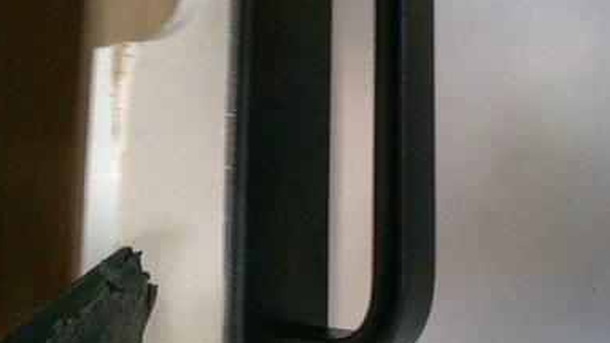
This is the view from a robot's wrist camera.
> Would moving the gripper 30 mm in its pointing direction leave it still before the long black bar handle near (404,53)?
no
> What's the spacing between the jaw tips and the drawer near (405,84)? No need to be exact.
1 in
